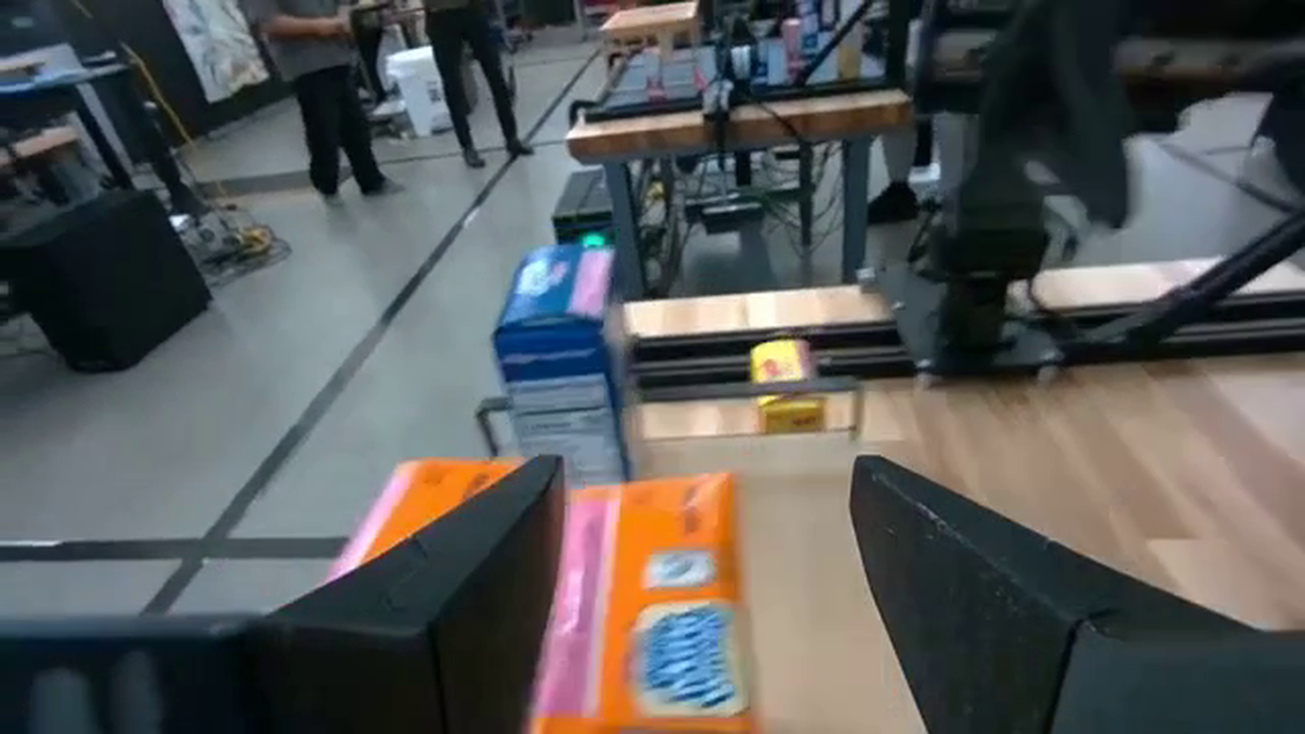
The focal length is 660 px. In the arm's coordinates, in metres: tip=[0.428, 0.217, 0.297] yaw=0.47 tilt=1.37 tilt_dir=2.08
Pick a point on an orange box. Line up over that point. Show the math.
Orange box: at (653, 610)
Going straight down, the gripper lands at: (739, 615)
Error right in the picture: about -0.016 m
Error up in the picture: about 0.002 m
Picture right, in the arm's axes = (cos(yaw), sin(yaw)) = (cos(0.47), sin(0.47)) = (0.892, 0.453)
Picture up, in the arm's axes = (-sin(yaw), cos(yaw)) = (-0.453, 0.892)
Move = error right * picture right + error up * picture up = -0.016 * (0.892, 0.453) + 0.002 * (-0.453, 0.892) = (-0.015, -0.005) m
New position = tip + move = (0.428, 0.217) + (-0.015, -0.005) = (0.413, 0.212) m
Distance to move = sqrt((-0.015)^2 + (-0.005)^2) = 0.016 m
Lined up already (within 0.02 m)? 0.016 < 0.02, so yes
